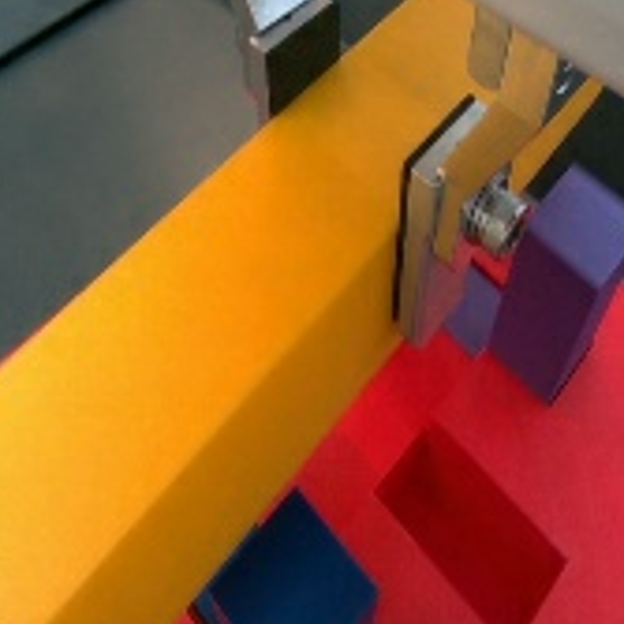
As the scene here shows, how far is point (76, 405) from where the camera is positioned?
10.1cm

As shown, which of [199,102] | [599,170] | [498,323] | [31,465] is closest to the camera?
[31,465]

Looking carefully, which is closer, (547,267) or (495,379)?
(547,267)

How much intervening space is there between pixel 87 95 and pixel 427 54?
315mm

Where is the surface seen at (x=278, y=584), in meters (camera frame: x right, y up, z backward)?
(-0.008, -0.050, -0.139)

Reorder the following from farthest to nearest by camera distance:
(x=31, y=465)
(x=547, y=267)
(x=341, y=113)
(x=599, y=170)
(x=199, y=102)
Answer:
(x=199, y=102), (x=599, y=170), (x=547, y=267), (x=341, y=113), (x=31, y=465)

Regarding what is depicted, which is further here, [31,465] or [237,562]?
[237,562]

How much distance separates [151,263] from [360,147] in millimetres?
49

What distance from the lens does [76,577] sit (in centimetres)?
8.7

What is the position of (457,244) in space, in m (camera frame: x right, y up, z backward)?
(0.029, 0.010, -0.117)

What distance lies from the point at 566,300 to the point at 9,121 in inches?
13.94

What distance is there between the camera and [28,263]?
0.332 m

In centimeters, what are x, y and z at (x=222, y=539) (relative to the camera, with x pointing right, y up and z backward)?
(-1.8, -3.5, -11.8)

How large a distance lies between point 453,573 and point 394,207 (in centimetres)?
15.8

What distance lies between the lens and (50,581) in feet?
0.285

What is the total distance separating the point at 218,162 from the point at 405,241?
264 millimetres

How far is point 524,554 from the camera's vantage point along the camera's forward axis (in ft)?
0.705

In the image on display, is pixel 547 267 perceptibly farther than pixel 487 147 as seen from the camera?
Yes

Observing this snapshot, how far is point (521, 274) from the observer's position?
20.3 cm

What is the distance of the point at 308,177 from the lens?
127mm

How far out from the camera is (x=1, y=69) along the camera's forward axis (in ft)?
1.367

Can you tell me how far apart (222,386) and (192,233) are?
29 millimetres

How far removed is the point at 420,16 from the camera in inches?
6.01
